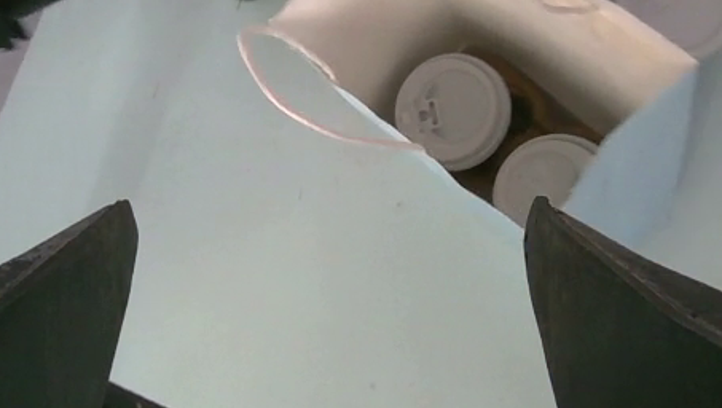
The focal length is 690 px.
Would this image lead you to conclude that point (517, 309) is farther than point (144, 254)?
No

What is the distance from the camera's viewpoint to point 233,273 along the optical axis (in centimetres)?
69.5

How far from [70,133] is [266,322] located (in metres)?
0.37

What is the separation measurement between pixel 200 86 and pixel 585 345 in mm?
705

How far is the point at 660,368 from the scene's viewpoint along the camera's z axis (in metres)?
0.09

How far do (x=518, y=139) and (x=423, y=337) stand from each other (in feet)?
0.62

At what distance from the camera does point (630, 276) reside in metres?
0.10

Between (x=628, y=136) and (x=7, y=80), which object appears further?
(x=7, y=80)

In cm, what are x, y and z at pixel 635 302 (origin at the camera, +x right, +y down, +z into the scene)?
(3.8, 1.3, 9.8)

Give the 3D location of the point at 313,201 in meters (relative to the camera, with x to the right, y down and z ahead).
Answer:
(-0.048, -0.004, 0.682)

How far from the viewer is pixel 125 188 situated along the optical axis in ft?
2.53

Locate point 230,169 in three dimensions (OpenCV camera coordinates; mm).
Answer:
(-139, -37, 726)

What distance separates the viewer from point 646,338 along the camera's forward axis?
0.10 meters

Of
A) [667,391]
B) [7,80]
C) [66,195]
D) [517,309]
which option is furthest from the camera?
[7,80]

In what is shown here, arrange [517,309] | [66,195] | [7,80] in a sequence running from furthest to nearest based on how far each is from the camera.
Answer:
[7,80] > [66,195] > [517,309]

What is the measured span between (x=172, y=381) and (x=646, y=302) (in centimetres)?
65.9

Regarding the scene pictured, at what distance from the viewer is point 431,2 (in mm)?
508

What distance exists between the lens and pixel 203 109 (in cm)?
75.9

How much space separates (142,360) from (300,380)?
0.593 ft

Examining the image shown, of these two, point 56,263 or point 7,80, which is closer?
point 56,263

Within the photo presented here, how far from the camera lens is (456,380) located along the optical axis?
1.949 ft

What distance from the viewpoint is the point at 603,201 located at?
38.0 cm

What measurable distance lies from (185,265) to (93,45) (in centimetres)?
33.4
